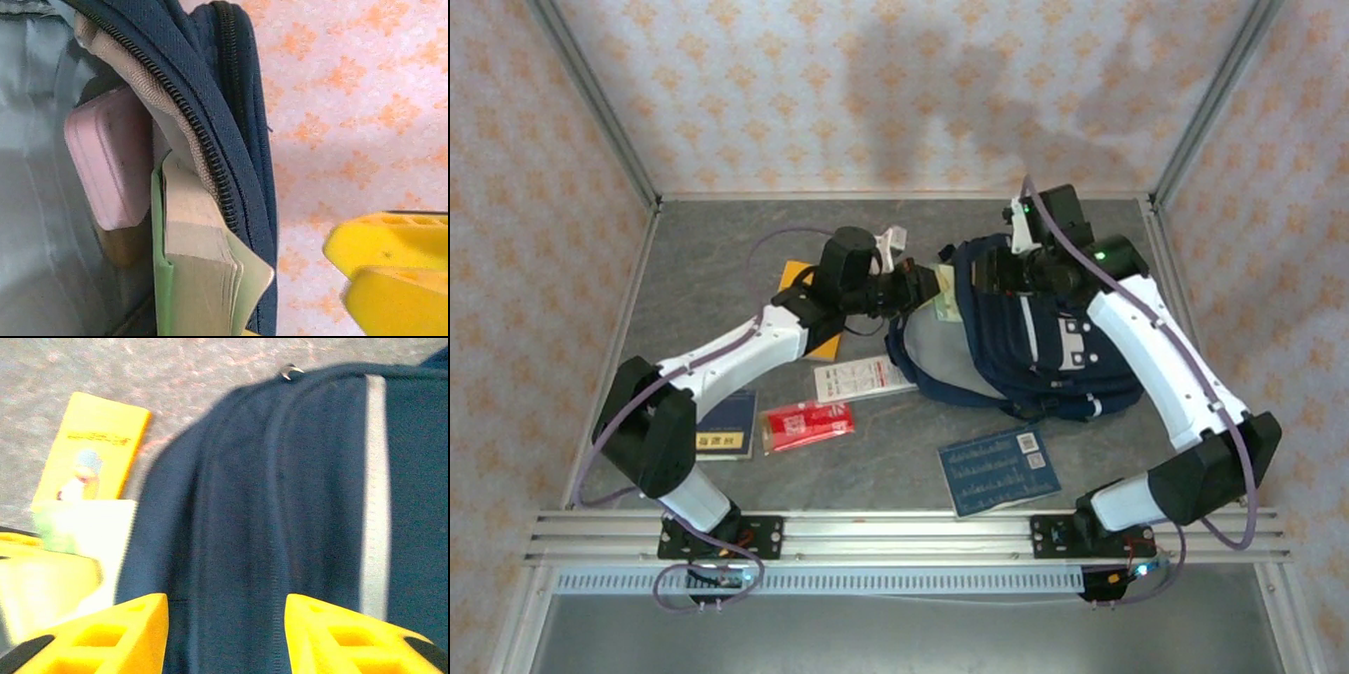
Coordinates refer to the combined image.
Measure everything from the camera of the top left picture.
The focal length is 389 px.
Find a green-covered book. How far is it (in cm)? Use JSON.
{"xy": [192, 299], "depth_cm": 6.5}
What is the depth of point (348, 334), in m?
0.62
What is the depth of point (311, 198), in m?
0.62
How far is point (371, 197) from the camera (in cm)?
57.6
